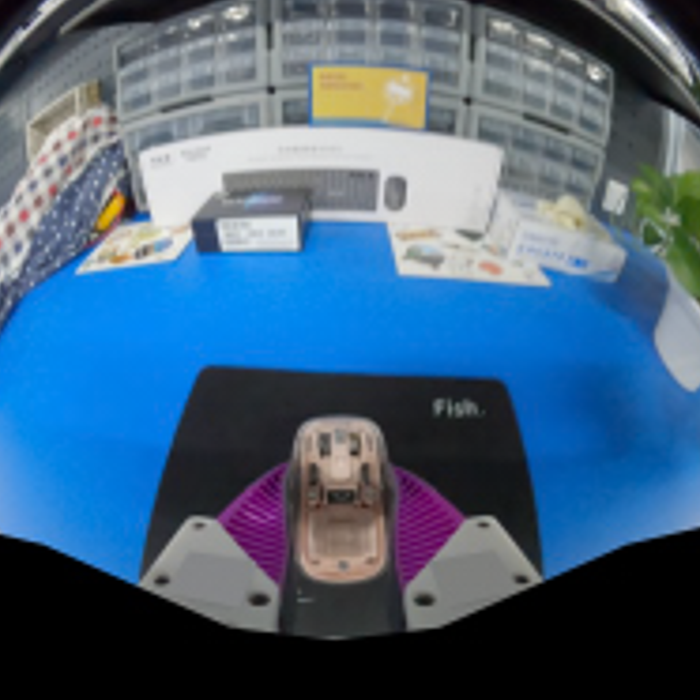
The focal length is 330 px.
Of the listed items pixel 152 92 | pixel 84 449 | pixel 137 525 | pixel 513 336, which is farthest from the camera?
pixel 152 92

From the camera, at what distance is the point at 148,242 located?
425mm

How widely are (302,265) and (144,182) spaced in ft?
1.030

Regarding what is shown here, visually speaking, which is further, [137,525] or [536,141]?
[536,141]

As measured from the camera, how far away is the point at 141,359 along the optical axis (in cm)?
27.2

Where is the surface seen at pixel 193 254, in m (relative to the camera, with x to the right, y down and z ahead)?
(-0.212, -0.131, 0.401)

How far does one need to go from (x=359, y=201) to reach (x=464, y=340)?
261mm

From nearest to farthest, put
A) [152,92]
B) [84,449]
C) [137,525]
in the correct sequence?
1. [137,525]
2. [84,449]
3. [152,92]

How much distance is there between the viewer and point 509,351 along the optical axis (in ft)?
0.960

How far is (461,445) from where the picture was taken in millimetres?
225

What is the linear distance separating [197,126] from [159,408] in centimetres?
44.2

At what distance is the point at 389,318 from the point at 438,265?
12.4 centimetres

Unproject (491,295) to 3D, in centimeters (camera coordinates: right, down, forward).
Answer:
(16.3, -6.2, 35.2)

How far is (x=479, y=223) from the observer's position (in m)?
0.452

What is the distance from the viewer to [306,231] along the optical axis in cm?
43.4

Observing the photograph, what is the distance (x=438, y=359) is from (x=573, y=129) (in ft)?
1.607

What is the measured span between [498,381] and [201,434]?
0.806 ft

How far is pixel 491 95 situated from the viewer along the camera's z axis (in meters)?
0.344

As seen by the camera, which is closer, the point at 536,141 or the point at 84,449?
the point at 84,449

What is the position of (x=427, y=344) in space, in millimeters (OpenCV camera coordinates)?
(71, -5, 296)

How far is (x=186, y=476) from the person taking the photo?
198 millimetres

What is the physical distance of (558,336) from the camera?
0.310 m

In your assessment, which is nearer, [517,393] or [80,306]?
[517,393]
